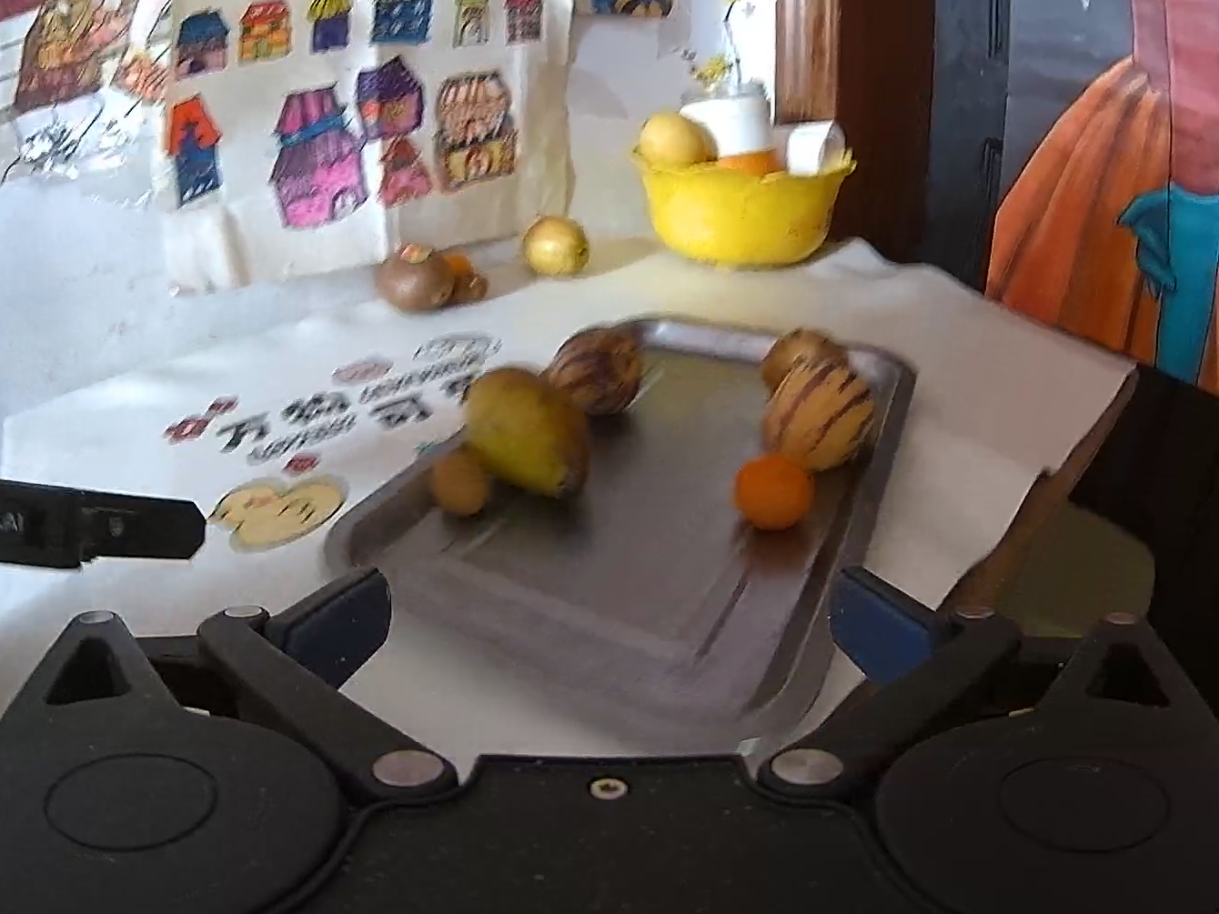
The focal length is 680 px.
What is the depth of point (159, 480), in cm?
31.8
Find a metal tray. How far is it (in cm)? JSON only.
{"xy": [648, 601], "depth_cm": 25.1}
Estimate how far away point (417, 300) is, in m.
0.505
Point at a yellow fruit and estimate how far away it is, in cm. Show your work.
Location: (557, 246)
Endpoints: (522, 246), (589, 246)
Apparent span = 589 − 522 = 67 px
Physical span ≈ 5.8 cm
Distance from the camera = focal length × physical span ÷ apparent span = 680 × 5.8 ÷ 67 = 58.9 cm
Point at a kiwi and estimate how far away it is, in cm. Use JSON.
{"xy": [416, 280], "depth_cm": 50.1}
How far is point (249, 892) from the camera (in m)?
0.035
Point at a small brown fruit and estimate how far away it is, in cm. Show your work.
Location: (461, 483)
Endpoints: (443, 457), (476, 514)
Apparent span = √((476 − 443)² + (514 − 457)²) = 66 px
Physical span ≈ 3.0 cm
Distance from the camera = focal length × physical span ÷ apparent span = 680 × 3.0 ÷ 66 = 30.9 cm
